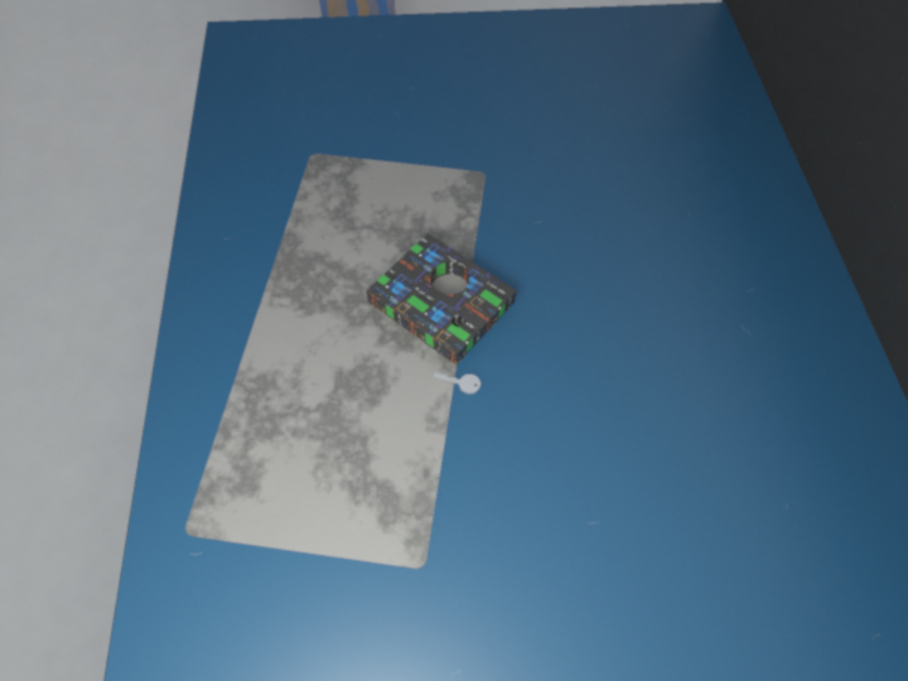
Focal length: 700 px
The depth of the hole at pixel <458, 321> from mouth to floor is 1.5 centimeters.
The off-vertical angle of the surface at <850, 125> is 0 deg.
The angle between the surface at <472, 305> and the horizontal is 0 deg.
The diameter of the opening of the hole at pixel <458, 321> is 1.5 centimeters.
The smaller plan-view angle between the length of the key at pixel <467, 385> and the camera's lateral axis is 7 deg.
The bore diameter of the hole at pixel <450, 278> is 4.7 centimeters.
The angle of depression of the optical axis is 59 deg.
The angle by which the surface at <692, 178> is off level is 0 deg.
